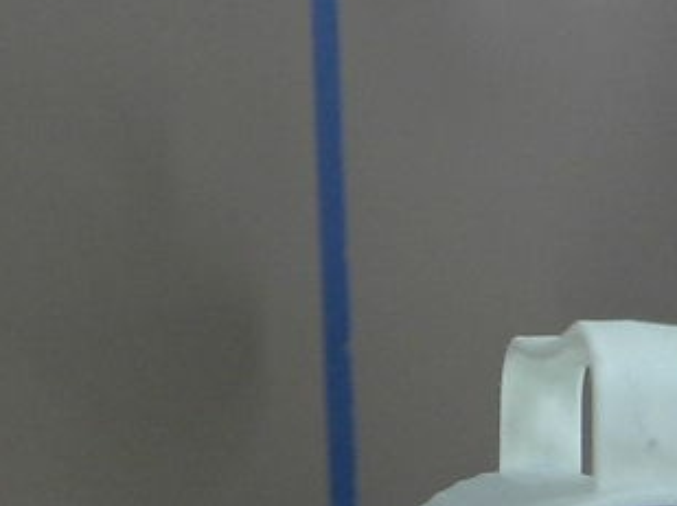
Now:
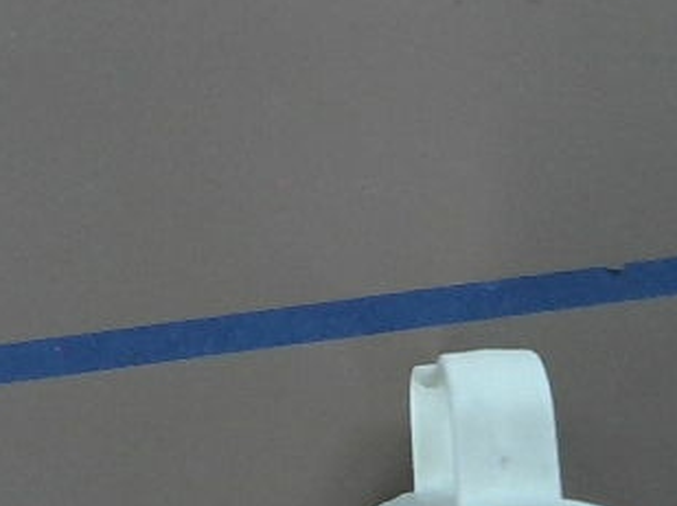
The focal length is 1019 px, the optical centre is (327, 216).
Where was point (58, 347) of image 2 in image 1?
out of view
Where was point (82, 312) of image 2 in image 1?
out of view
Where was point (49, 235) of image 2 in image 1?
out of view
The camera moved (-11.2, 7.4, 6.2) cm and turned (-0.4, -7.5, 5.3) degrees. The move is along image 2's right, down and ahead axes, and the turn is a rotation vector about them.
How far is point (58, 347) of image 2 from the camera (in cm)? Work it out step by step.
Match in image 1: out of view, so can't triangulate
Depth ≈ 26.0 cm
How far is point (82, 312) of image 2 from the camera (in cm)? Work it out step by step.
Match in image 1: out of view, so can't triangulate
Depth ≈ 26.2 cm
